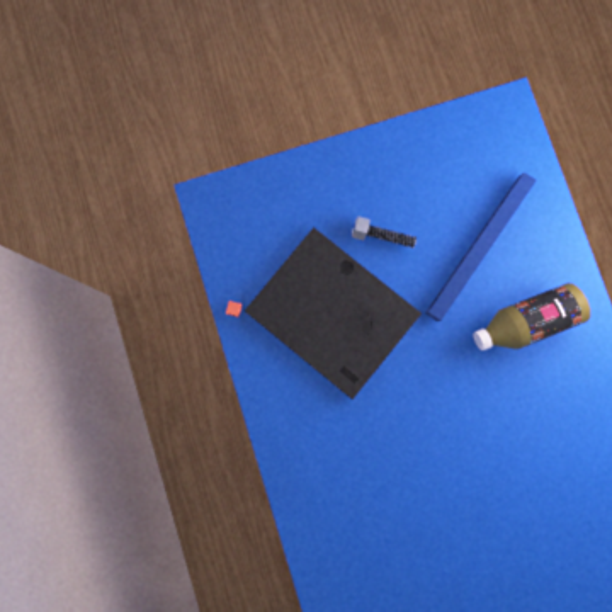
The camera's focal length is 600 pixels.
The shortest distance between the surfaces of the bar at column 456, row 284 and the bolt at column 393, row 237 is 0.075m.
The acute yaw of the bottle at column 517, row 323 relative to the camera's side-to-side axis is 22°.
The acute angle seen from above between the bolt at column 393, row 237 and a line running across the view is 15°.
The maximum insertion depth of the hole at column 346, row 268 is 0.007m.
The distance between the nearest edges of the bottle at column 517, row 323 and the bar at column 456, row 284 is 0.050m.
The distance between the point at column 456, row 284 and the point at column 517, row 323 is 0.107m.
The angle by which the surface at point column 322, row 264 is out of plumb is 90°.
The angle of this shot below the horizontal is 83°.
